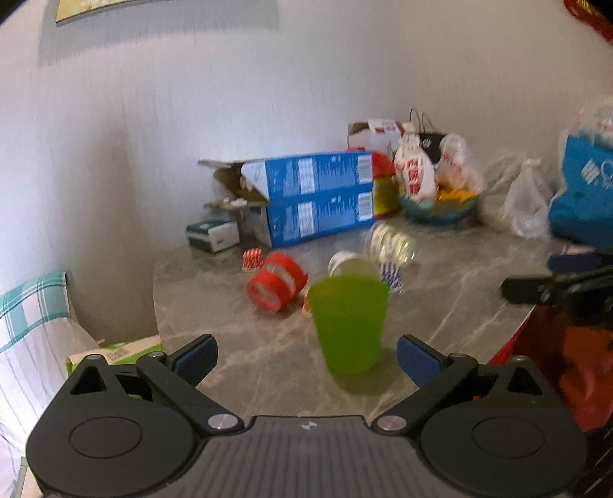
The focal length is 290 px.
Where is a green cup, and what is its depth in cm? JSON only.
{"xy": [335, 313], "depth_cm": 23.7}
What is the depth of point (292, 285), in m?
0.390
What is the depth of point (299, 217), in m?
0.664
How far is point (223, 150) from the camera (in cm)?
77.0
